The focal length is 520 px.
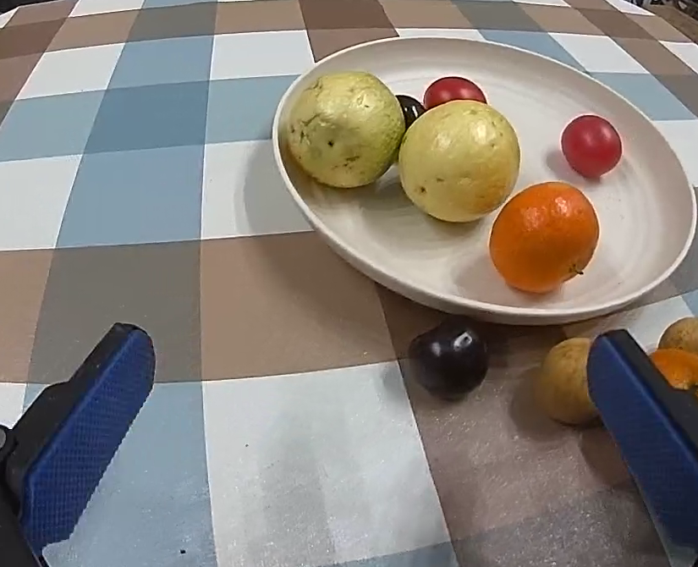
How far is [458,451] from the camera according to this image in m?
0.172

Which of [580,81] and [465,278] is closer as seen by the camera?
[465,278]

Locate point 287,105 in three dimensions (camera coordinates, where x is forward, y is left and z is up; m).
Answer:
(0.239, 0.030, 0.085)

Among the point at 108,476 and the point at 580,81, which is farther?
the point at 580,81

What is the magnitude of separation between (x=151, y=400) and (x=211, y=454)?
30 mm

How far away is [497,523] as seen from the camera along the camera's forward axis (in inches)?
6.10

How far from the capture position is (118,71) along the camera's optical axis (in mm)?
302

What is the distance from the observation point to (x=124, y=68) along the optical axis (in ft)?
0.998

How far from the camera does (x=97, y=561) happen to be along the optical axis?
13.2 cm

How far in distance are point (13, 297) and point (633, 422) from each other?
0.717ft

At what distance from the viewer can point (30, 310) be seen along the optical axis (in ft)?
0.605

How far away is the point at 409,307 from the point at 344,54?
0.148 metres

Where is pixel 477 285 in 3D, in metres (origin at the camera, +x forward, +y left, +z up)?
(0.215, -0.054, -0.002)

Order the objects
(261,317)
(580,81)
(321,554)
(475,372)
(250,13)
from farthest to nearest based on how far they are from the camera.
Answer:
(250,13) > (580,81) > (261,317) > (475,372) > (321,554)

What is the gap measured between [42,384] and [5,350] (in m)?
0.025

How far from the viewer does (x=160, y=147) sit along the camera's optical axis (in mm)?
253

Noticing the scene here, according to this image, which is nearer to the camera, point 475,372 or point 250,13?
point 475,372

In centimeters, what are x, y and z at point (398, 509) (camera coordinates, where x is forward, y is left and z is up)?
(15.8, -1.5, -7.4)

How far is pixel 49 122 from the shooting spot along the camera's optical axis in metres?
0.264

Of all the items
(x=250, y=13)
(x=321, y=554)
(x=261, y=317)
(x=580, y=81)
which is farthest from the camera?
(x=250, y=13)

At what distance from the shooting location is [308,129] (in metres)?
0.217

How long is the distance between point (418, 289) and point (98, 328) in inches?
4.76
